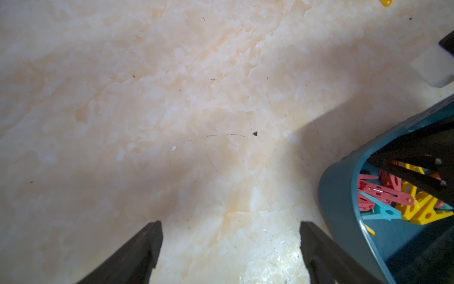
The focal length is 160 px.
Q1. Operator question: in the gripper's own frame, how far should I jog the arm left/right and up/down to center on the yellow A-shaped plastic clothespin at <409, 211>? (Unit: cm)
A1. Right 21.6 cm, down 6.8 cm.

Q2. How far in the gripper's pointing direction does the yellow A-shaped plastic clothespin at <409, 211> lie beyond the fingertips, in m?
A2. Roughly 0.070 m.

